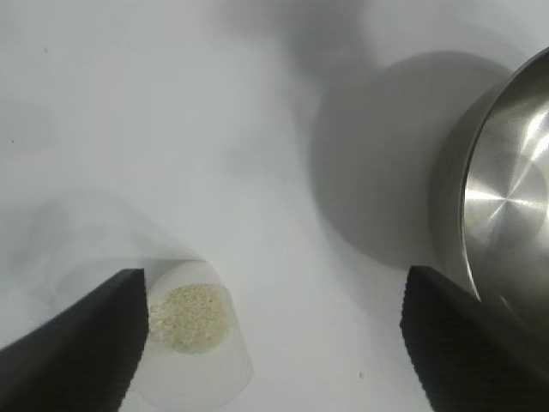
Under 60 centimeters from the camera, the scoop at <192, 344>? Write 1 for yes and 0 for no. 1
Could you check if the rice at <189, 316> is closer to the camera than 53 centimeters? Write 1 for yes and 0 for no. 1
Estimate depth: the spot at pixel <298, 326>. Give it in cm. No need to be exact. Approximately 34 centimeters
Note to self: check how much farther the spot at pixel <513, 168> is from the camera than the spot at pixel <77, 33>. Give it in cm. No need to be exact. Approximately 5 centimeters
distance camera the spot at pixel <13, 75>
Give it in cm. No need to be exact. Approximately 28 centimeters
